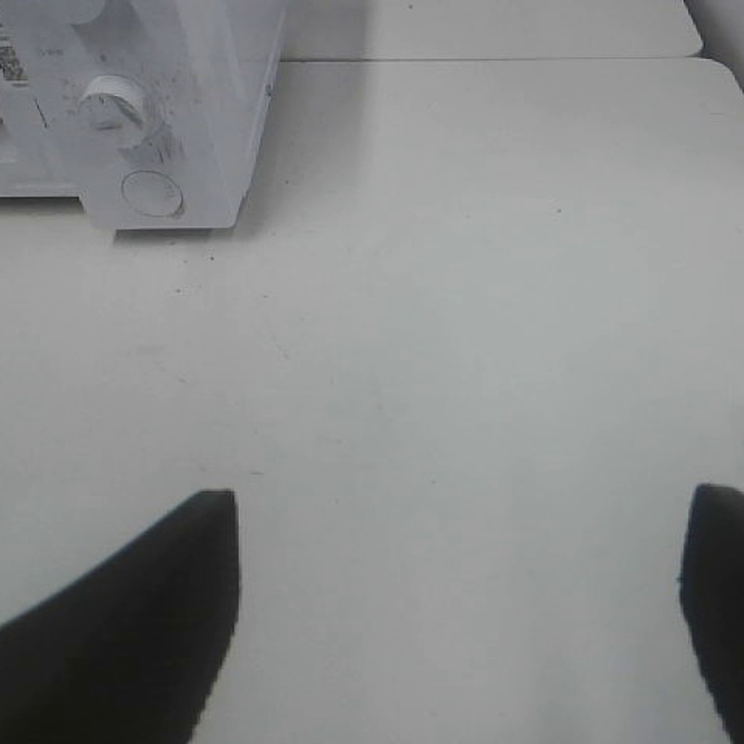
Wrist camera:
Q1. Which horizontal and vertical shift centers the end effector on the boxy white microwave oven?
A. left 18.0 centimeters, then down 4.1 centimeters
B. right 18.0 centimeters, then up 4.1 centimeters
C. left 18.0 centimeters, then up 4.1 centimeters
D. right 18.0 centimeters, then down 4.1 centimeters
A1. C

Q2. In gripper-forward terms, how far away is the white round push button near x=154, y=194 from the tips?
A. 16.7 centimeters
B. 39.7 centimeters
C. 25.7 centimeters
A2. B

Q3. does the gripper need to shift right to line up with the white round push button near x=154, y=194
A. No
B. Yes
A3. A

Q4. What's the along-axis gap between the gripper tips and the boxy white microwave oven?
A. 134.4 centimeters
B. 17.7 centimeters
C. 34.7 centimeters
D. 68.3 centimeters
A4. C

